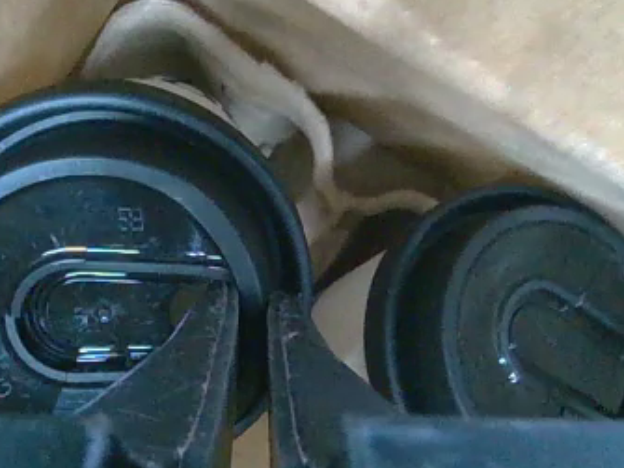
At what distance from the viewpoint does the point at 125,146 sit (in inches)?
5.19

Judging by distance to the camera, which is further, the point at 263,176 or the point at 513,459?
the point at 263,176

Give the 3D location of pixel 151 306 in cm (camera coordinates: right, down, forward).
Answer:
(-3.2, 1.4, 14.4)

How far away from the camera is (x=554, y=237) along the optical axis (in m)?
0.189

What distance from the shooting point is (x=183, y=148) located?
0.137m

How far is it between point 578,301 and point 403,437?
0.167m

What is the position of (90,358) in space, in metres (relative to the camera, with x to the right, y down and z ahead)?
(-0.045, 0.025, 0.146)

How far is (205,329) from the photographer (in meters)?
0.103

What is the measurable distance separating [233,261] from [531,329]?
0.090m

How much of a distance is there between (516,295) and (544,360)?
2.0 centimetres

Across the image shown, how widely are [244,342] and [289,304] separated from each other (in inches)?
1.06

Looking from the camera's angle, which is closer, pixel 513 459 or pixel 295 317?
pixel 513 459

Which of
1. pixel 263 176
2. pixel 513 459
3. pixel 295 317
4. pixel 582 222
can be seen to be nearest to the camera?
pixel 513 459

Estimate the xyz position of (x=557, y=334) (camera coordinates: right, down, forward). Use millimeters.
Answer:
(62, 25, 191)

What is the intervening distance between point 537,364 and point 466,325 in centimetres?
2.5

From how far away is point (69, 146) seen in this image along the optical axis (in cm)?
13.0

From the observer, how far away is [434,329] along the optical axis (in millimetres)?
173

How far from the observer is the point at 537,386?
185mm

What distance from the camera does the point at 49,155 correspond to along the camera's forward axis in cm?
12.9

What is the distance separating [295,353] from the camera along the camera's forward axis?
0.308 ft

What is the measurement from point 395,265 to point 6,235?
0.094m

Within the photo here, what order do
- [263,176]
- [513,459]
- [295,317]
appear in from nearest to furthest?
1. [513,459]
2. [295,317]
3. [263,176]
